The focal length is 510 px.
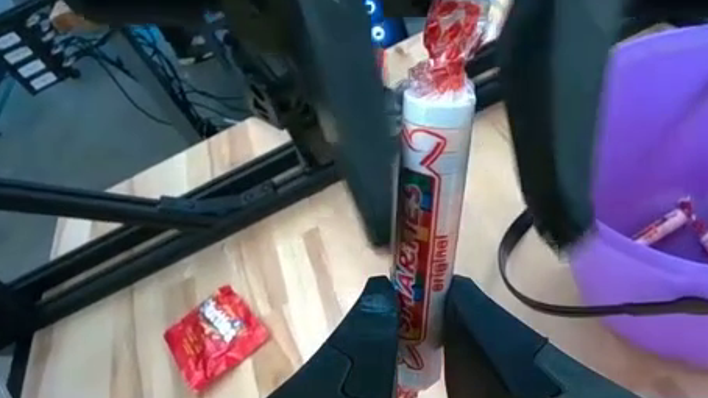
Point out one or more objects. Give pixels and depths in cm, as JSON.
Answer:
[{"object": "purple bucket", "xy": [704, 209], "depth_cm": 34.1}, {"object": "candy stick", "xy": [420, 239], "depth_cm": 8.9}]

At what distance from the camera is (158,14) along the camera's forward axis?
5.50 inches

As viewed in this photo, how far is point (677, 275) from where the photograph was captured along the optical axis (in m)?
0.203

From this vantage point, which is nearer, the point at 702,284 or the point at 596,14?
the point at 596,14

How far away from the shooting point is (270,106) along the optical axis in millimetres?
441

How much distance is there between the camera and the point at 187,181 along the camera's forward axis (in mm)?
612

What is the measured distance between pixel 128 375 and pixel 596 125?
0.467 metres

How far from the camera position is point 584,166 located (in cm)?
8.2

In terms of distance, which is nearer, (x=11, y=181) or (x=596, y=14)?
(x=596, y=14)

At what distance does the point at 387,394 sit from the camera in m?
0.060

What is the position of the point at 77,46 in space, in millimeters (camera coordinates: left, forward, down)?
(803, 1530, -444)

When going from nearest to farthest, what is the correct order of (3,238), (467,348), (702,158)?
(467,348), (702,158), (3,238)

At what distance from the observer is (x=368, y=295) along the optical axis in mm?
95

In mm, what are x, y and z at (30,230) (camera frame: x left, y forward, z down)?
(1435, 2314, 141)

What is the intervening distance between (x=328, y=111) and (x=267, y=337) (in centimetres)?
36.1

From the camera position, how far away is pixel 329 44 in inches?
3.42

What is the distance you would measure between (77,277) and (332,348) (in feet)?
1.863

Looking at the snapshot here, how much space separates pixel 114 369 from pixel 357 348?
462 mm
